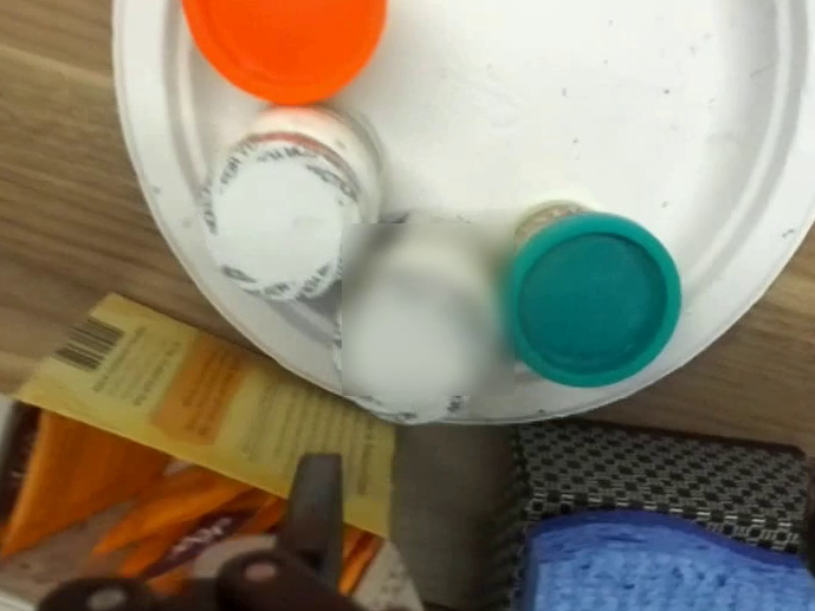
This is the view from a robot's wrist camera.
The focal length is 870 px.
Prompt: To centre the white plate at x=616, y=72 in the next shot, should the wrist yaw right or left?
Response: right

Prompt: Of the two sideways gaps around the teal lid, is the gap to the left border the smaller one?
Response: no

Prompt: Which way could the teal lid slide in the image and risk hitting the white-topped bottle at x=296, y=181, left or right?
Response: left

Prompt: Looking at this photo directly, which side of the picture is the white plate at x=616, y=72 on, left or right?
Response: right

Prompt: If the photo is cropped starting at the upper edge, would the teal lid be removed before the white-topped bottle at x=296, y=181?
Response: no

